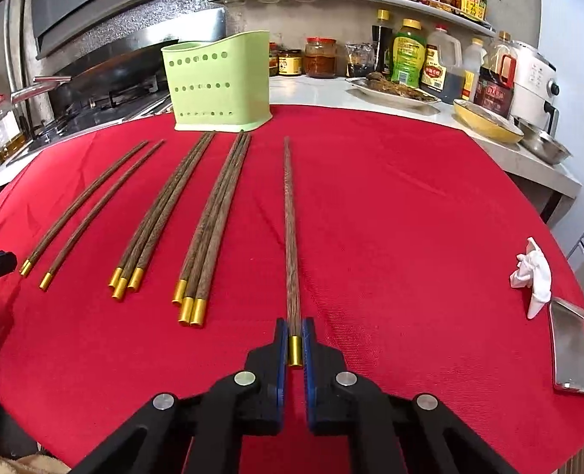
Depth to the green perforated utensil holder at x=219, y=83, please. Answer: 28.2 cm or so.
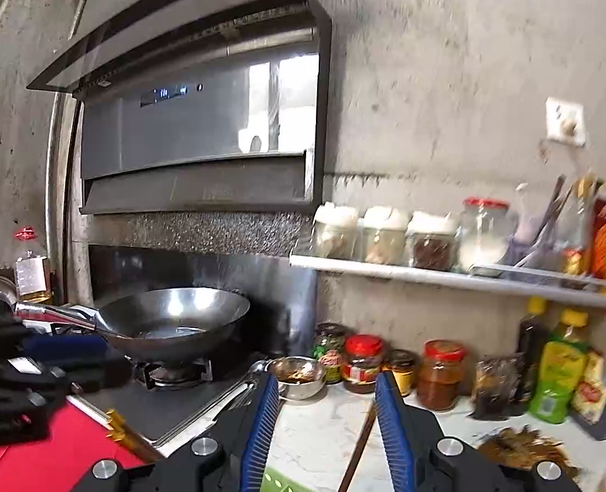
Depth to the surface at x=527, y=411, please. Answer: 53.7 cm or so.
